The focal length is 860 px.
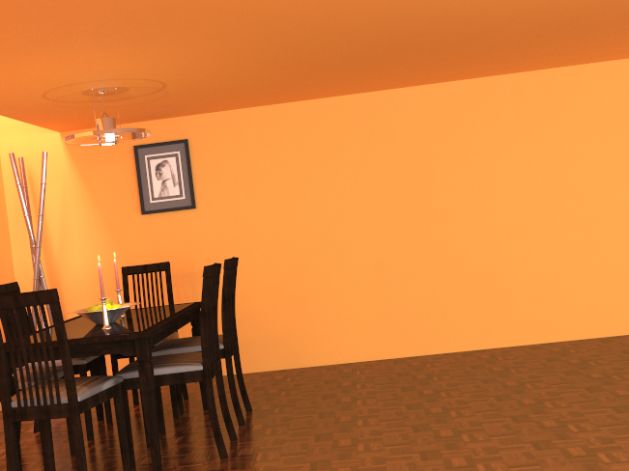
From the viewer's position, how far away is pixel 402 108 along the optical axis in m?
5.49

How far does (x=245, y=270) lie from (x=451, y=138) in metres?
1.56

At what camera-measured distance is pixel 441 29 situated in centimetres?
383

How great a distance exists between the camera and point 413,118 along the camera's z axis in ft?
18.0

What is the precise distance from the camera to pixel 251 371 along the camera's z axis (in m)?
5.57

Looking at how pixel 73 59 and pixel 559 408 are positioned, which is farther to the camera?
pixel 559 408

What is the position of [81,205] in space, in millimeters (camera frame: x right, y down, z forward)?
(-1538, -201, 5594)

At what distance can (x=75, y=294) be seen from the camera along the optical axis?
5.61 meters

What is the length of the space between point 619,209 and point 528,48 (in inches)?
55.2

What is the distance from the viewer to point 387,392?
14.8 feet

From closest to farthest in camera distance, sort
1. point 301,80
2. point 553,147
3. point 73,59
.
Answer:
point 73,59 < point 301,80 < point 553,147

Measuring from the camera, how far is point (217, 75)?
168 inches

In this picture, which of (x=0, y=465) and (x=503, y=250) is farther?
(x=503, y=250)

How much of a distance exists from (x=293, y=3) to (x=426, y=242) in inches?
107

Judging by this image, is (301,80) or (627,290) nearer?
(301,80)

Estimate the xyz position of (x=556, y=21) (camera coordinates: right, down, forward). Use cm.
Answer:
(110, -98, 398)

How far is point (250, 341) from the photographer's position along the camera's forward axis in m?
5.56

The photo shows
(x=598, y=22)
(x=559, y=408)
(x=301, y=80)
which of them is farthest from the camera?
(x=301, y=80)

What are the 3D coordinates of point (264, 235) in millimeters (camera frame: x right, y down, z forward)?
(-327, 3, 5545)

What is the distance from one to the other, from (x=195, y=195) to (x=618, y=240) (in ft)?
8.83

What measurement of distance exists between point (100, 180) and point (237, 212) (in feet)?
3.07

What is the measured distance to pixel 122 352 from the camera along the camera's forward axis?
3389 millimetres

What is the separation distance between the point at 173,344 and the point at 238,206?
1574 millimetres
